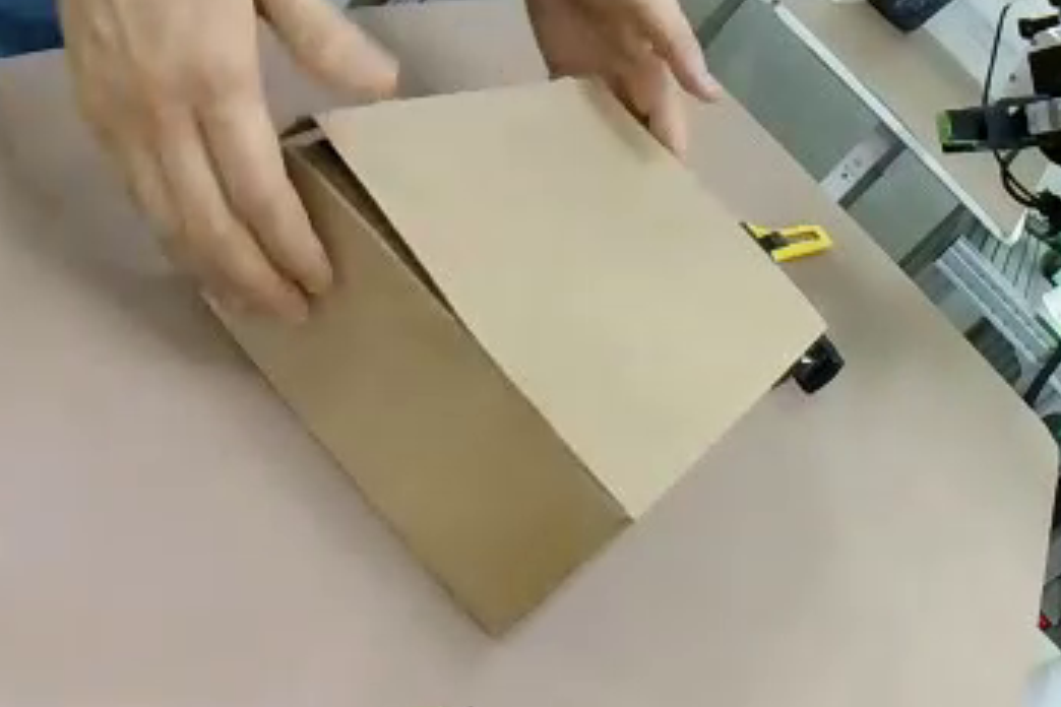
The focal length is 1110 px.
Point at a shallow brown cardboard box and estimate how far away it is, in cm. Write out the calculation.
Position in the image: (547, 321)
Opposite edges: (334, 113), (667, 490)
Span in pixels = √((667 − 334)² + (490 − 113)²) = 503 px
Real span ≈ 18.2 cm
Distance = focal length × real span / span in pixels = 1110 × 18.2 / 503 = 40.2 cm
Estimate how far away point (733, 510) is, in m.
0.567
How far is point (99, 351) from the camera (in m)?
0.358
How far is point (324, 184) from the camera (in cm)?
36.9
